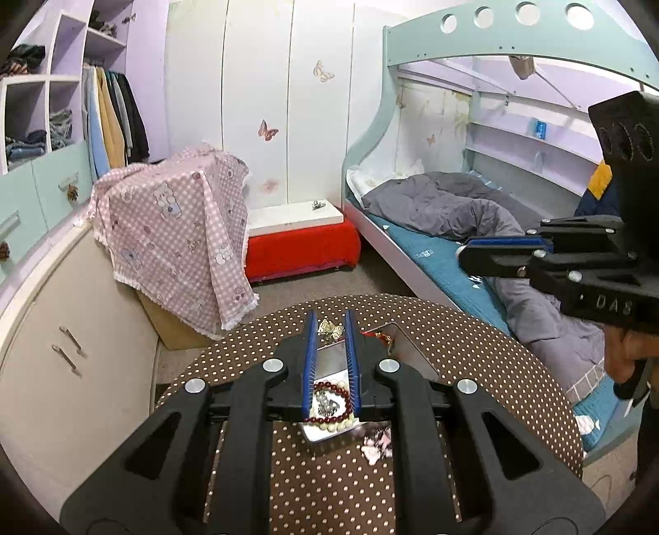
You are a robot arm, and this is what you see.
Find the distance between the gold clip at (330, 327) and the camera. Reply in plain English.
The depth is 36.0 cm.
Need depth of the box at (330, 416) from the camera. Reply in plain English.
About 23.9 cm.
What distance separates the brown tablecloth at (474, 354) from the camera? Reply in plain English.
It's about 30.7 cm away.
Distance of the point at (491, 382) from the lens? Reply in plain English.
I'd say 26.1 cm.
Give me the depth of the point at (511, 327). Reply in plain English.
About 65.2 cm.
Depth of the point at (294, 187) from the viewer? Reply in plain English.
It's about 161.1 cm away.
Estimate depth: the point at (454, 166). Reply in plain English.
Looks like 189.7 cm.
Calculate the distance from the point at (218, 140) to the brown tablecloth at (474, 354). Reply in plain English.
Approximately 154.2 cm.
